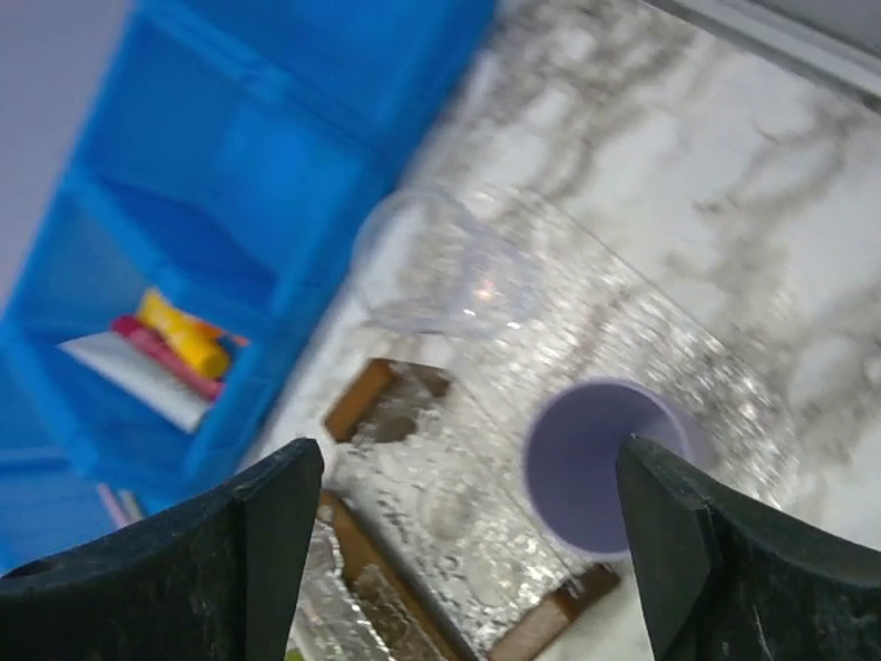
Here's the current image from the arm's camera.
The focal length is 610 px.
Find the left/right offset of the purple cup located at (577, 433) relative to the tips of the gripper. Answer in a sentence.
The side offset from the fingertips to the purple cup located at (577, 433) works out to 48 millimetres to the right.

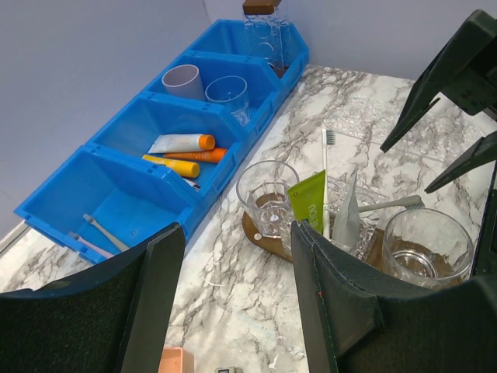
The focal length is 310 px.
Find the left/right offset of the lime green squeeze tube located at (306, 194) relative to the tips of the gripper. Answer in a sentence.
The side offset from the fingertips to the lime green squeeze tube located at (306, 194) works out to 67 millimetres to the right.

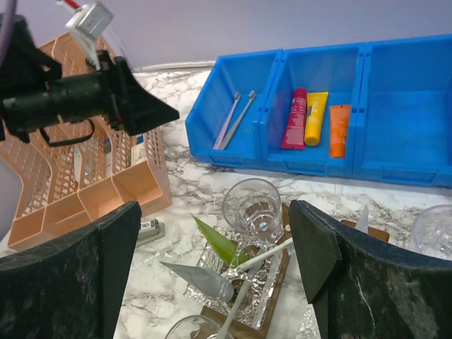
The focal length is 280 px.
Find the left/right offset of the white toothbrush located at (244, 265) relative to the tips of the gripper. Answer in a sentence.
The side offset from the fingertips to the white toothbrush located at (244, 265) works out to 29 millimetres to the right.

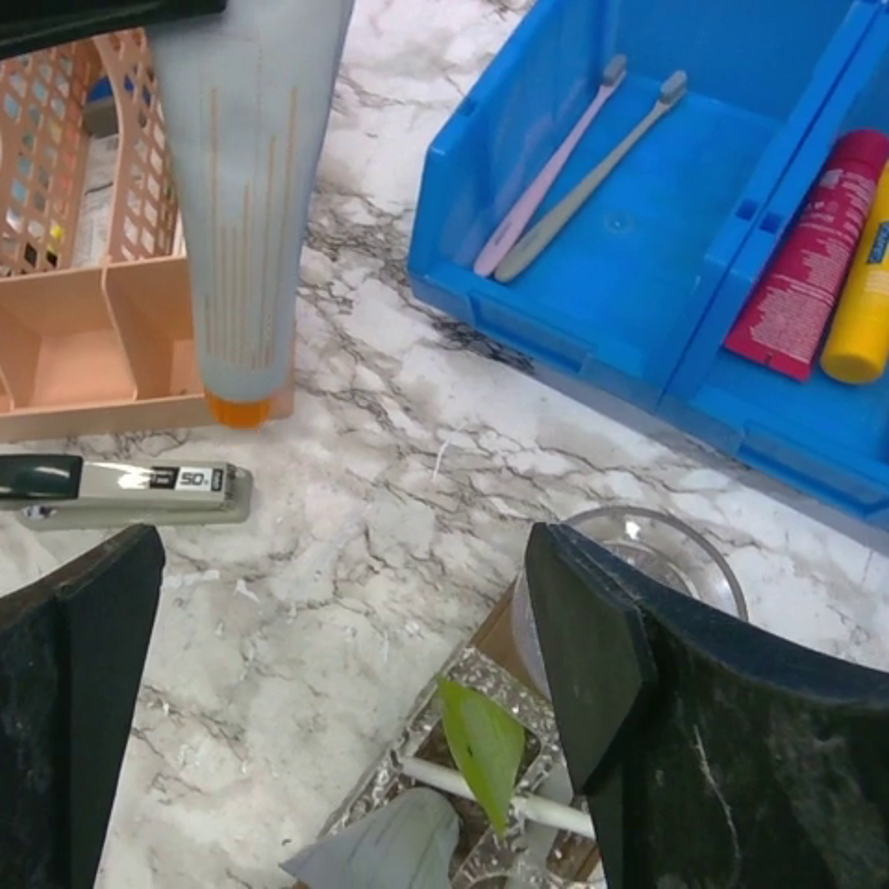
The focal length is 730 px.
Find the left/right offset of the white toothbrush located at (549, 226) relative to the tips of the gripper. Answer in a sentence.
The side offset from the fingertips to the white toothbrush located at (549, 226) works out to 116 millimetres to the right.

